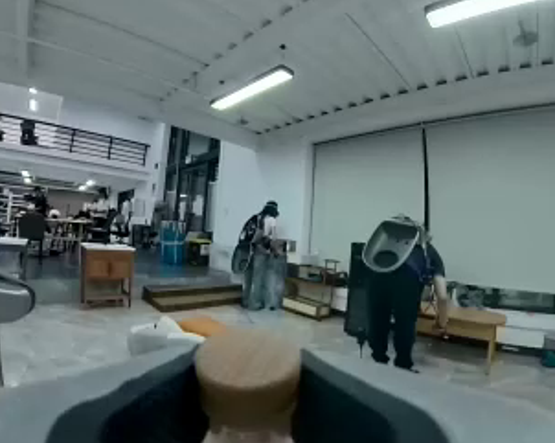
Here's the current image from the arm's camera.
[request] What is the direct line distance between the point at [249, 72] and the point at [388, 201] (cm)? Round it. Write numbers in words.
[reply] two hundred thirty-nine centimetres
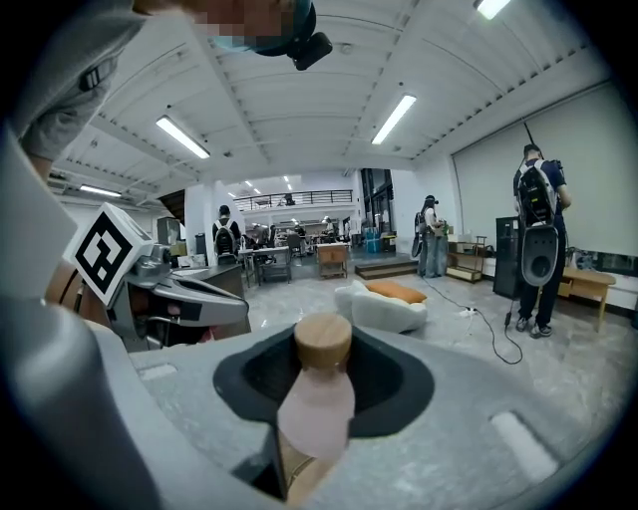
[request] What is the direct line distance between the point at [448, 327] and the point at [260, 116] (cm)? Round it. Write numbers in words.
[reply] three hundred sixty-four centimetres
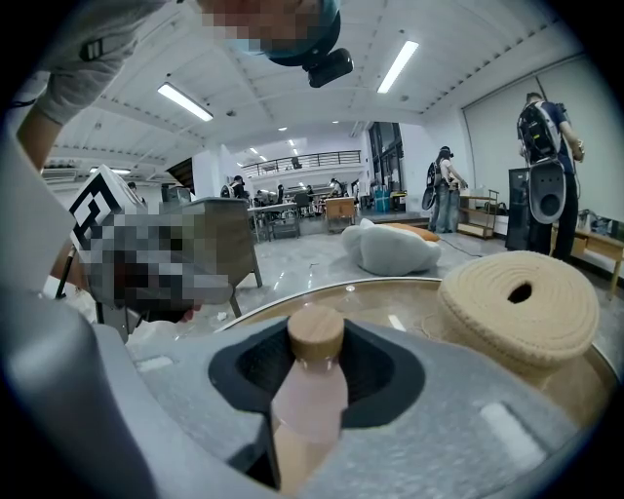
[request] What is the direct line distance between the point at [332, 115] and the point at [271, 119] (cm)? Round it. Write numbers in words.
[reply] one hundred forty-two centimetres
